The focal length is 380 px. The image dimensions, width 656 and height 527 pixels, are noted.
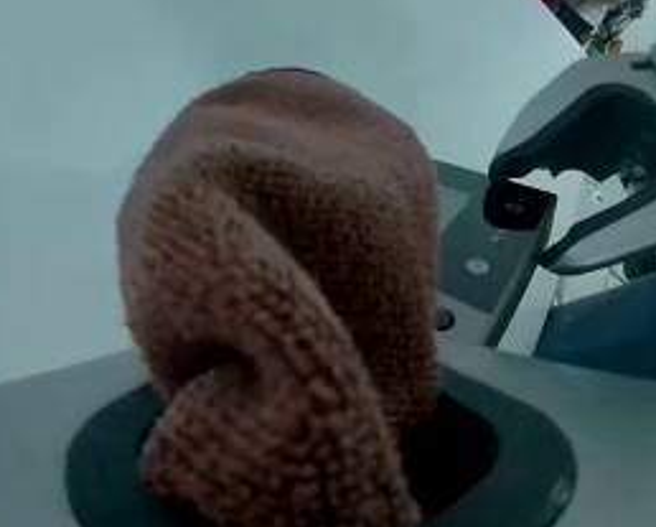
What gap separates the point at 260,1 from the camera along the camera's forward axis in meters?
0.267

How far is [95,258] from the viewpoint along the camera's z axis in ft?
0.583

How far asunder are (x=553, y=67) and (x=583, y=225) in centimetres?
54.9

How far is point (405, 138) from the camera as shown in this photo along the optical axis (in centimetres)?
8.9

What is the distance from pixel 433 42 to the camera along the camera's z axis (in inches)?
14.62

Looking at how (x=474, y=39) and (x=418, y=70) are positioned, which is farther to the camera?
(x=474, y=39)

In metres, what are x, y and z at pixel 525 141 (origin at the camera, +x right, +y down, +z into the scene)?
(0.094, -0.053, 0.165)

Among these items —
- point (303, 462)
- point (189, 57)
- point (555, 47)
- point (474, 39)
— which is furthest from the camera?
point (555, 47)

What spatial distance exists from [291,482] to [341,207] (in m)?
0.041

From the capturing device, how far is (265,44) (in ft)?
0.846

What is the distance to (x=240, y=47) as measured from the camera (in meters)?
0.246

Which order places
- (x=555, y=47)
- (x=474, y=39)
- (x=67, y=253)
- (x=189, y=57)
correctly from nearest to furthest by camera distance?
1. (x=67, y=253)
2. (x=189, y=57)
3. (x=474, y=39)
4. (x=555, y=47)

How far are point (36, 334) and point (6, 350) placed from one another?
0.016m

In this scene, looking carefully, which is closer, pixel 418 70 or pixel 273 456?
pixel 273 456

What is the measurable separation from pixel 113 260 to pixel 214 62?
5.98 inches

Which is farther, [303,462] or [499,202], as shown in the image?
[499,202]

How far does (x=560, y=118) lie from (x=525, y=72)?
0.396 m

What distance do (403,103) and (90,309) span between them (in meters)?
0.283

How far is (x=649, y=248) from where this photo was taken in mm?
141

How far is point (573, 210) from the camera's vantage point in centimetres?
41.1

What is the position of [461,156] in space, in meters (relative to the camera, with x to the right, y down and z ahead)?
(0.123, -0.092, 0.332)

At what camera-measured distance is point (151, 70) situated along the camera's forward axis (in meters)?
0.209

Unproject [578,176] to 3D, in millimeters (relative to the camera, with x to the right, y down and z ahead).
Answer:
(322, -92, 440)
